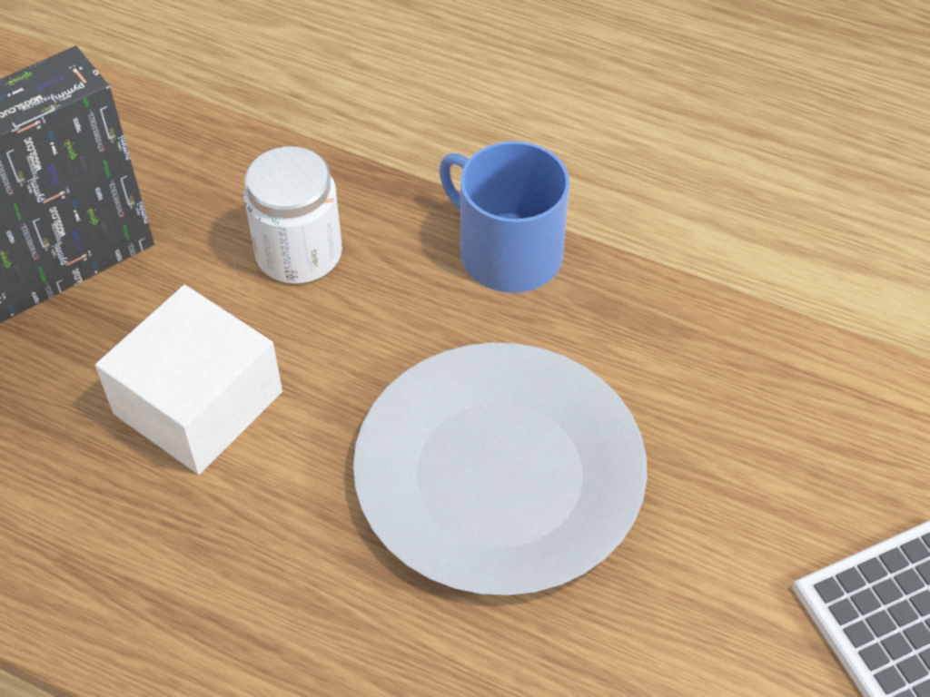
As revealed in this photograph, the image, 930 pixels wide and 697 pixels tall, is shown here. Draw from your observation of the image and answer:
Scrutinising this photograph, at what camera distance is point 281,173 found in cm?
113.3

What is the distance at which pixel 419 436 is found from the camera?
109.3 centimetres

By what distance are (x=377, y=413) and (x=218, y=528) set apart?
15.1 cm

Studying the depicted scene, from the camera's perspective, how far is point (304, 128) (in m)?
2.446

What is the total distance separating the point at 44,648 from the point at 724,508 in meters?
0.516

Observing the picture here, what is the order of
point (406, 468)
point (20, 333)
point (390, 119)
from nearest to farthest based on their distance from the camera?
point (406, 468)
point (20, 333)
point (390, 119)

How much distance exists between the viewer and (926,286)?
2.237 metres

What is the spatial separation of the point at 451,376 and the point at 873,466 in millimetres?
340

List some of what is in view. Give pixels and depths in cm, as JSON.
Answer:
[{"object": "jar", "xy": [292, 214], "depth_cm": 111.8}, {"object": "box", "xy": [191, 377], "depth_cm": 104.9}]

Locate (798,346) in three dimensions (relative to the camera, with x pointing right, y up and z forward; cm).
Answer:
(27.8, 0.2, 115.3)

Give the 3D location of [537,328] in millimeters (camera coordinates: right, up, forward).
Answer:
(61, 16, 1164)

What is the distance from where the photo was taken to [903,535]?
1.034m

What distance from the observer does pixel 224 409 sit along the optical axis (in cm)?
106.1

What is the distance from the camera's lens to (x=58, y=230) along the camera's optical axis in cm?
113.4

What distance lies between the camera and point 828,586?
3.299 ft

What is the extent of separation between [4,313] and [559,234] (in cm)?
47.1

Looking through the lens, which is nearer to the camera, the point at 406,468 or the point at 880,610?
the point at 880,610

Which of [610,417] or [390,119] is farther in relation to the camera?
[390,119]
